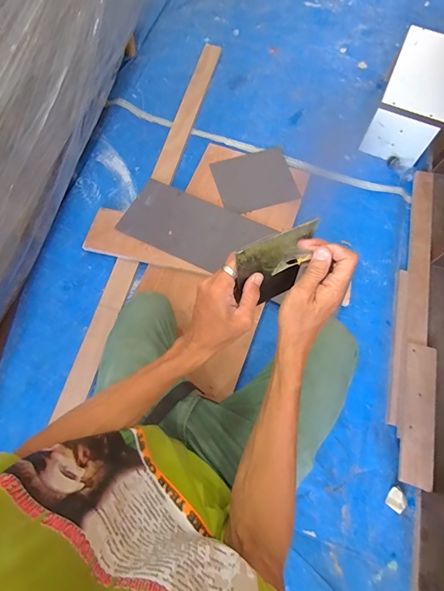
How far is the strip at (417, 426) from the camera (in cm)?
79.4
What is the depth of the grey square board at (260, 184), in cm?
105.9
